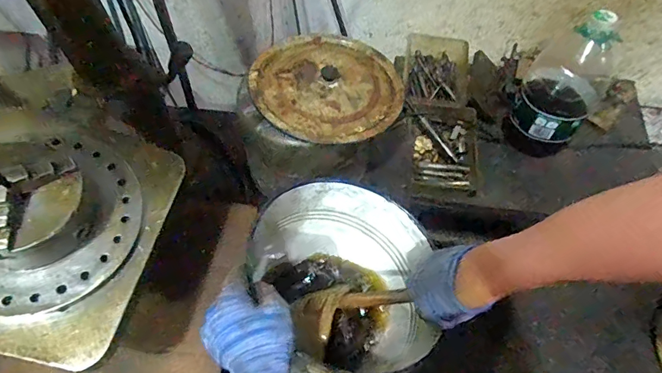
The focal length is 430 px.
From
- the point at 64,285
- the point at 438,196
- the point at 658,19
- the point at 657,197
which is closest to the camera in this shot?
the point at 657,197

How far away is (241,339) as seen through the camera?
37.3 cm

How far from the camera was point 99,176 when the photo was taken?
0.503m

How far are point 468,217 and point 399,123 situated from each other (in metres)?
0.292

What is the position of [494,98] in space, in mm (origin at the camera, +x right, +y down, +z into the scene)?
(448, -240, 1163)

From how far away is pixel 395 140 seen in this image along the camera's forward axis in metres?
1.084

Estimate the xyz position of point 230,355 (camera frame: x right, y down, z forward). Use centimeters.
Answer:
(-8.7, 14.7, 37.1)

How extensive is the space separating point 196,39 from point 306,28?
1.234ft

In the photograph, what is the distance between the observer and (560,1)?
1233 millimetres

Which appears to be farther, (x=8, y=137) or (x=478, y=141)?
(x=478, y=141)

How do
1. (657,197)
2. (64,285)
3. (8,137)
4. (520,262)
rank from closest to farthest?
(657,197), (520,262), (64,285), (8,137)

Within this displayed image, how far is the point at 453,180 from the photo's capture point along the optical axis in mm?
1049

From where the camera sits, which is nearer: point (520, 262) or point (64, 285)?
point (520, 262)

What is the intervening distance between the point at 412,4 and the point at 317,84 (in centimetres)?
75.1

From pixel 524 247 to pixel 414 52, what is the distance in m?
1.027

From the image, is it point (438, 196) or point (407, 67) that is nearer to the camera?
point (438, 196)

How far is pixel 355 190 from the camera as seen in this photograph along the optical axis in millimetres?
569

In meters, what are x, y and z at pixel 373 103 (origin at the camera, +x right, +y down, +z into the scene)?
(0.071, -0.137, 0.705)

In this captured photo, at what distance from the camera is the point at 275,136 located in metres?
0.675

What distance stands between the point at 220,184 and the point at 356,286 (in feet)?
1.006

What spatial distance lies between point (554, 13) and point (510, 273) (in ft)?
3.927

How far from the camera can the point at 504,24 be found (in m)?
1.295

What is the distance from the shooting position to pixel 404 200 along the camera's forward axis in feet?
3.540
